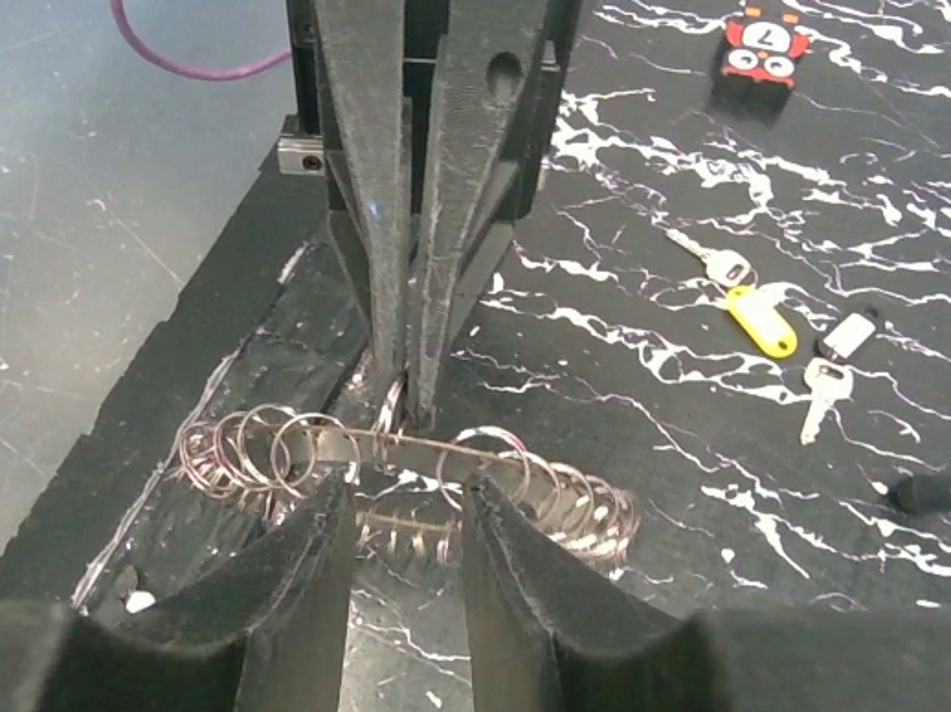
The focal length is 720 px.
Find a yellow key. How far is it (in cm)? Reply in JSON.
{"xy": [749, 305], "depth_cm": 41.5}
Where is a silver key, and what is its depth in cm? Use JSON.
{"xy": [729, 268], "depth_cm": 42.9}
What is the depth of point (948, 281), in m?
0.42
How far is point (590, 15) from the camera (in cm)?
52.5
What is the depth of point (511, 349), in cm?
41.8
